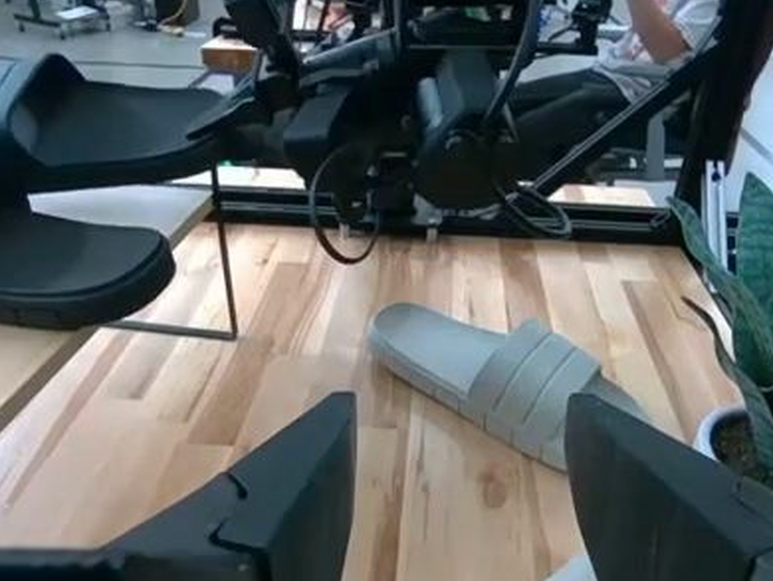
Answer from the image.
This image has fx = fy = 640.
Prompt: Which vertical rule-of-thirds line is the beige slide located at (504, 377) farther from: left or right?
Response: Left.

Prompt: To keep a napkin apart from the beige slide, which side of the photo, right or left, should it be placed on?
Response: Left.

